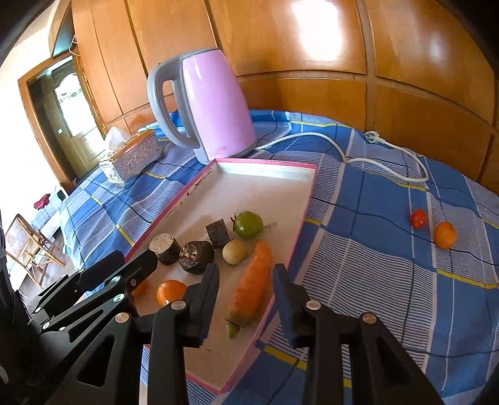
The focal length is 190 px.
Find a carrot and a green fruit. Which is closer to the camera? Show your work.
Carrot: pixel (250, 294), depth ≈ 15.3 cm
Green fruit: pixel (248, 224), depth ≈ 21.6 cm
Comparison: 15.3 < 21.6
Closer: carrot
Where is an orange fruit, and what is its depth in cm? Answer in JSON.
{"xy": [170, 290], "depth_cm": 16.7}
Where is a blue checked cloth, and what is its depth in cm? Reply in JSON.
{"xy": [359, 256], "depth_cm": 18.7}
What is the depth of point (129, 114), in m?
0.773
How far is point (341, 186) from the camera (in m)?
0.265
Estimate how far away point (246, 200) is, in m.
0.284
